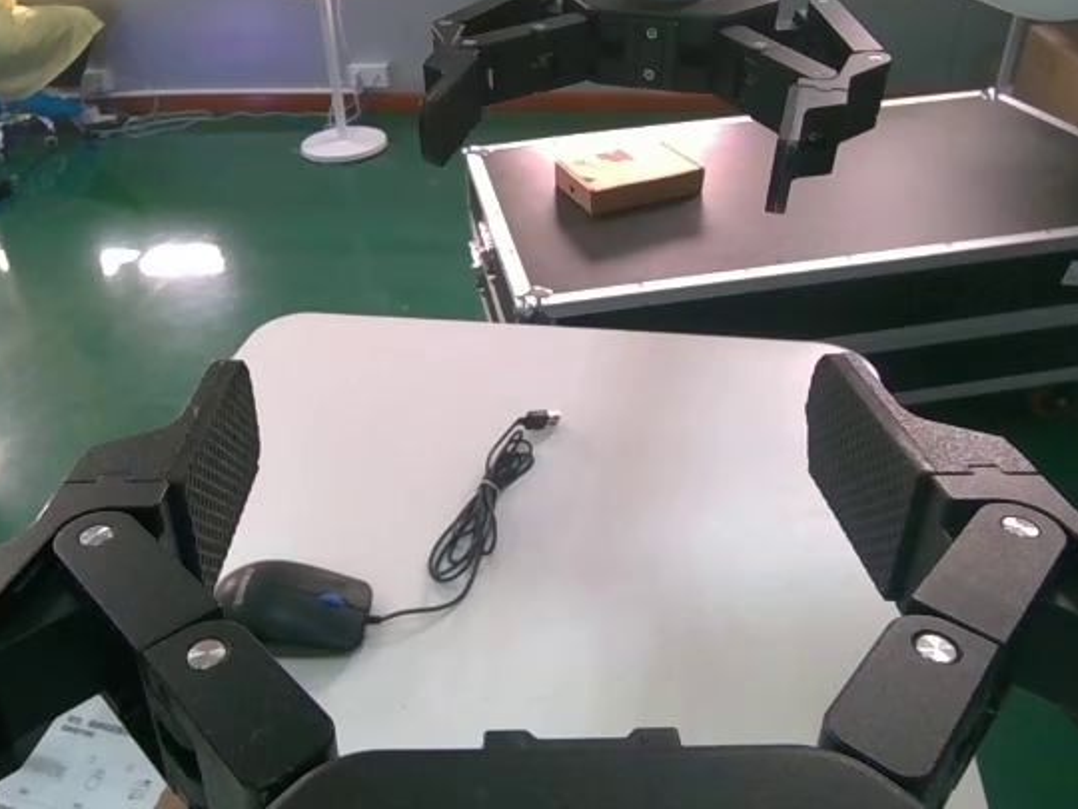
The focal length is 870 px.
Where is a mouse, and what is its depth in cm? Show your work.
Pixel: (300, 604)
Endpoints: (293, 562), (293, 654)
Apparent size = 654 − 562 = 92 px
Physical size ≈ 5.7 cm
Distance from the camera = focal length × physical size / apparent size = 870 × 5.7 / 92 = 53.9 cm
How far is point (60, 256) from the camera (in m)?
2.774
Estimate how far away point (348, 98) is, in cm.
375.6
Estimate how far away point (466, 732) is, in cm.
49.5
